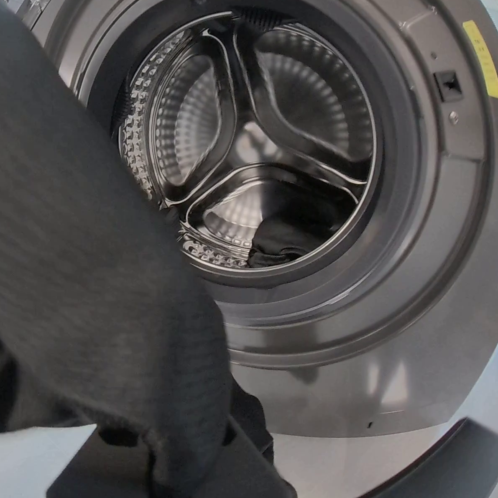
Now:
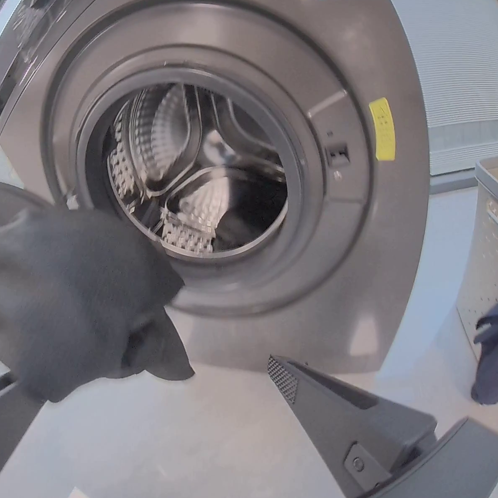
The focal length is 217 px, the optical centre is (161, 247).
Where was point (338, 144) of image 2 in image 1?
[444, 71]
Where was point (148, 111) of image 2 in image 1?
[174, 102]
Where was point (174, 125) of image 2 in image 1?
[202, 124]
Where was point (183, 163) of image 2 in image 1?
[211, 163]
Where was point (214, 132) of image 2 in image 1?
[251, 124]
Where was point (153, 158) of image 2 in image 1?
[175, 157]
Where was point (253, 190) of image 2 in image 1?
[299, 193]
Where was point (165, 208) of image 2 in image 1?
[186, 219]
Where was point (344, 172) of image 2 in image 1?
[459, 111]
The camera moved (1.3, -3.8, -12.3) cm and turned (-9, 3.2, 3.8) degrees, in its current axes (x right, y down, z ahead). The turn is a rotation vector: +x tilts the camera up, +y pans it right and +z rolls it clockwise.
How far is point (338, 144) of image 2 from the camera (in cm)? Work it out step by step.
Same point in image 1: (444, 71)
Lens distortion: too large to triangulate
Depth by eye ≈ 15.4 cm
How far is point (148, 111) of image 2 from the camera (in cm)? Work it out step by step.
Same point in image 1: (174, 102)
Lens distortion: too large to triangulate
Depth by eye ≈ 52.3 cm
